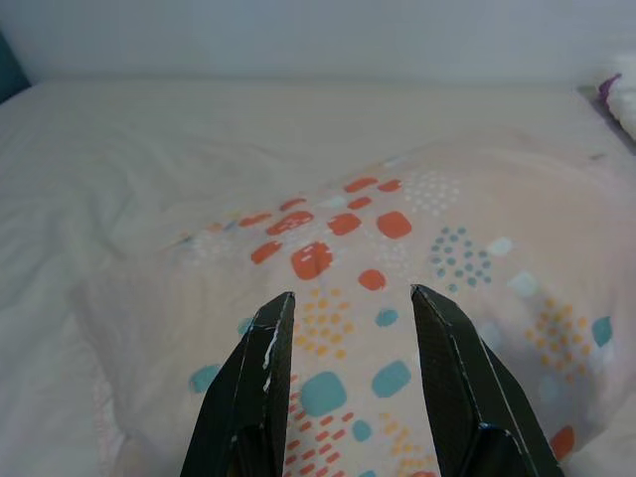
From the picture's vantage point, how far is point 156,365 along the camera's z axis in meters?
0.306

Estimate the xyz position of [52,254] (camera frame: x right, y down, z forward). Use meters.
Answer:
(-0.356, 0.024, 0.537)

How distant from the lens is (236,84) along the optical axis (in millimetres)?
855

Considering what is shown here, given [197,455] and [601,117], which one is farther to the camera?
[601,117]

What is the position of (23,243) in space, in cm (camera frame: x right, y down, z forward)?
(-40.4, 0.9, 55.0)

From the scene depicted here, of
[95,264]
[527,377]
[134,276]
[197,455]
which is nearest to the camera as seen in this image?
[197,455]

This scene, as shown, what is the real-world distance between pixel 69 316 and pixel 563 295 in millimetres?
503

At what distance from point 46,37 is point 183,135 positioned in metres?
0.394

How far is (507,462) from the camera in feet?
0.216

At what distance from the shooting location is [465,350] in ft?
0.268

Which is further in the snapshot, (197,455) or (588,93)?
(588,93)

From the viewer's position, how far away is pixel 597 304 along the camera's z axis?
312 millimetres

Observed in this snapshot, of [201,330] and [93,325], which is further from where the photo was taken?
[93,325]

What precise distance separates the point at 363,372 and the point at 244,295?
110 millimetres

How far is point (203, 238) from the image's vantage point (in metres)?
0.399

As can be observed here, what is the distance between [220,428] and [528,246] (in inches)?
12.75

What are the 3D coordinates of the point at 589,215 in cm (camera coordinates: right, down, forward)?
(23.7, -1.9, 35.7)

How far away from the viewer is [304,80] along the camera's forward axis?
0.858 m

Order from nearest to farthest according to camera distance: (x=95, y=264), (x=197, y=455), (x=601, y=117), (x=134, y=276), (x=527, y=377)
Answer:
(x=197, y=455) < (x=527, y=377) < (x=134, y=276) < (x=95, y=264) < (x=601, y=117)

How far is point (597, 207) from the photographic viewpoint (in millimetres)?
363

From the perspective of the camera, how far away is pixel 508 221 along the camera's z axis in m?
0.349

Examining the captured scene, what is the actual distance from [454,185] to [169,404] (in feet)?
0.984

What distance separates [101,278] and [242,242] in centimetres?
15.8
